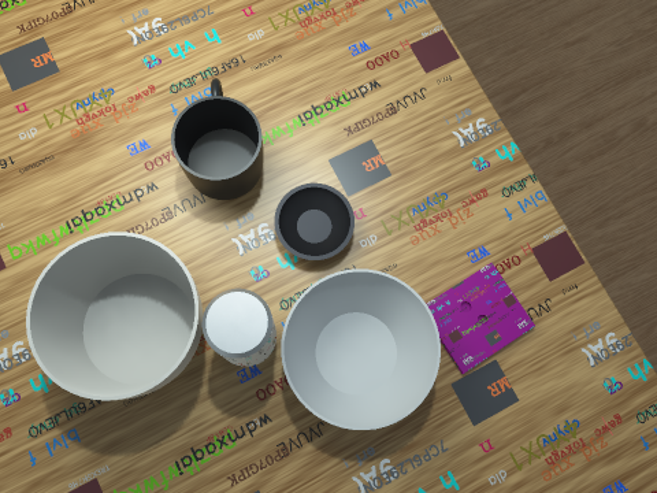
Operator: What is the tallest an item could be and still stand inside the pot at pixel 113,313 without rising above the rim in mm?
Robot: 109 mm
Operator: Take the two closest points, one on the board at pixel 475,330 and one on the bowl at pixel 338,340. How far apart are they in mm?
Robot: 31 mm
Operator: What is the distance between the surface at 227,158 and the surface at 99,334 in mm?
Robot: 246 mm
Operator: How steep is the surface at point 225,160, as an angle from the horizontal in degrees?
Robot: 0°
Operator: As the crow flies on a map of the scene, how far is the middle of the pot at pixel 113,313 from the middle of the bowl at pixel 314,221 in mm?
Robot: 225 mm
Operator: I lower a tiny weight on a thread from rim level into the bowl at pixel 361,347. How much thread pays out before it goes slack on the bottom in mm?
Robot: 65 mm
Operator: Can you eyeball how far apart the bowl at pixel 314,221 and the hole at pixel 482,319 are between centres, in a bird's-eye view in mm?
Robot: 219 mm
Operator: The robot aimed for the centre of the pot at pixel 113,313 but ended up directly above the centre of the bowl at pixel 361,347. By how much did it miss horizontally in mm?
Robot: 240 mm
